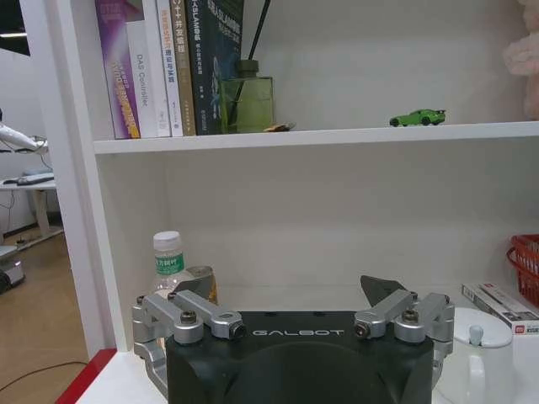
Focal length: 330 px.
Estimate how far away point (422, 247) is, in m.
0.714
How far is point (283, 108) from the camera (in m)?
0.672
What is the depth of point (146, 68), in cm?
49.7
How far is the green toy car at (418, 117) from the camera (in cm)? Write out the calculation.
True size ≈ 8.1 cm
Endpoints: (390, 119), (445, 116)
Size in the image = sqrt((445 - 390)^2 + (119 - 116)^2) = 55 px
Distance = focal length * true size / size in the image = 330 * 8.1 / 55 = 48.6 cm
